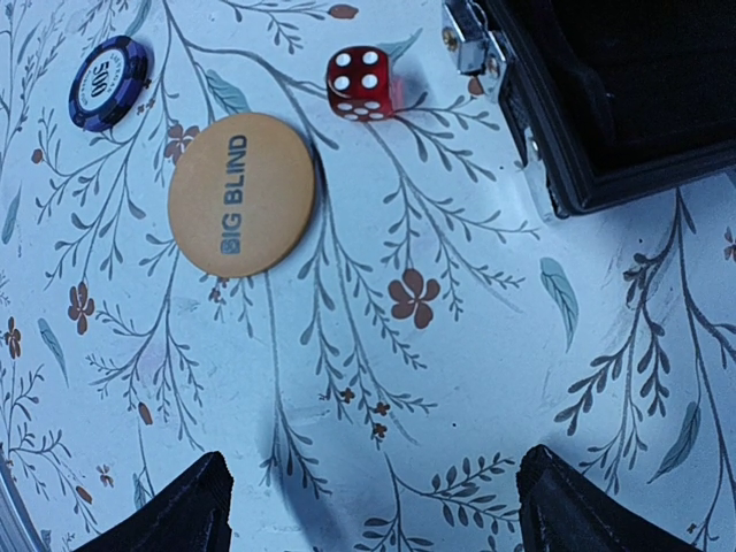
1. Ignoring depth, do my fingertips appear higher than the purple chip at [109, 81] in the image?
Nope.
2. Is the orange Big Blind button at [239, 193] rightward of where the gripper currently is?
nope
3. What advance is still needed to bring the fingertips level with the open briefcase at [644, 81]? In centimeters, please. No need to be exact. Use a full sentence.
Moving straight along its axis, the tool tip reaches the level of the open briefcase at [644, 81] after 3 centimeters.
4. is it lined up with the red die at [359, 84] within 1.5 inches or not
nope
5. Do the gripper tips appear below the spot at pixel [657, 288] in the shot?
Yep.
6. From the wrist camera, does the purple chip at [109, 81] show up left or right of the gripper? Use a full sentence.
Compared with the jaws, the purple chip at [109, 81] is off to the left.
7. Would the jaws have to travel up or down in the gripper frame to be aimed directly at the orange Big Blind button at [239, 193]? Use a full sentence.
In gripper coordinates, pointing straight at the orange Big Blind button at [239, 193] requires the gripper to move up.
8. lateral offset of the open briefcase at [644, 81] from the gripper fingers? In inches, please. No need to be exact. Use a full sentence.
Centering the tool tip on the open briefcase at [644, 81] calls for a sideways translation of 3 inches to the right.
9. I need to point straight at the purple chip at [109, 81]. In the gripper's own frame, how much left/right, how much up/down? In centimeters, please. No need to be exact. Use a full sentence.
Aligning the claw with the purple chip at [109, 81] in the gripper's own frame takes 10 centimeters to the left and 10 centimeters up.
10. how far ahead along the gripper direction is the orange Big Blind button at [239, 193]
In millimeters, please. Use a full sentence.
The remaining forward travel before the fingers are even with the orange Big Blind button at [239, 193] is 43 millimeters.
